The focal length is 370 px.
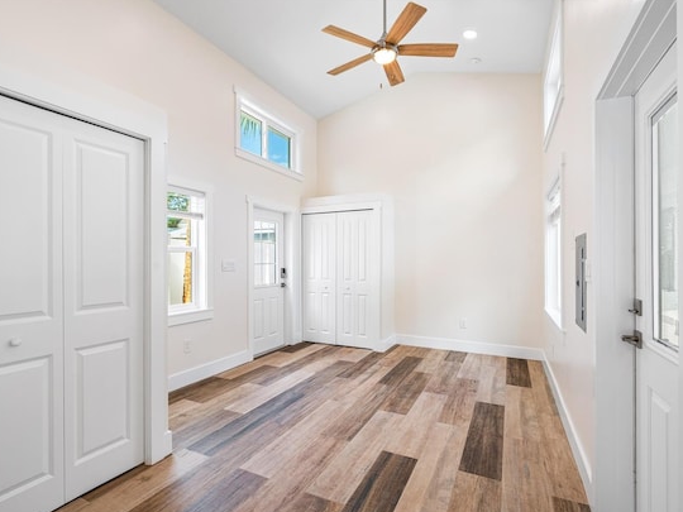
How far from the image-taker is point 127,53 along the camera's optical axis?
3.16 meters

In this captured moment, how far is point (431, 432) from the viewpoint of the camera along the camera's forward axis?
282 centimetres

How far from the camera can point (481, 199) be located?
527 centimetres

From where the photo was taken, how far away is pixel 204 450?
2465 mm

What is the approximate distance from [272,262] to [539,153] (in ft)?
12.7

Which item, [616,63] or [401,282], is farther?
[401,282]

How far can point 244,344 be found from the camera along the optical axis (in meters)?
4.57

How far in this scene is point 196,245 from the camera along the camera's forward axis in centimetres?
403

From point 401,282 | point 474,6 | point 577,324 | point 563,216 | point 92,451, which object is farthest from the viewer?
point 401,282

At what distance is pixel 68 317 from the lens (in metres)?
1.92

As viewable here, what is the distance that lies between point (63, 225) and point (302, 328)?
4.23 metres

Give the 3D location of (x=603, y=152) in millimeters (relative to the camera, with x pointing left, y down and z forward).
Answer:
(-1208, -478, 1794)

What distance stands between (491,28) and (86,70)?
401 cm

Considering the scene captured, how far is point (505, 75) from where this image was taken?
17.0ft

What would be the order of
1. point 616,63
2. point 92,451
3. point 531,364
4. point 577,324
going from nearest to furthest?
point 616,63 < point 92,451 < point 577,324 < point 531,364

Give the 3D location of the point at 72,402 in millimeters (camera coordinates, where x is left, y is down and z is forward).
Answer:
(1431, 781, 1916)

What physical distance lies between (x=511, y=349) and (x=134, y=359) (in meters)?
4.59

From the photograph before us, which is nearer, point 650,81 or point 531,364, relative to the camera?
point 650,81

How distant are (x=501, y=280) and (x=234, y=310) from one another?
354 cm

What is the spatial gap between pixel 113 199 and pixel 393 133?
4.52 m

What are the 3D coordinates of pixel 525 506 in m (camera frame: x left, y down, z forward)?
(-0.96, 1.32, 1.99)

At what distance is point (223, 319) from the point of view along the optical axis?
4.24 metres

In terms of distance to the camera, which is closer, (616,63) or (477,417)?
(616,63)
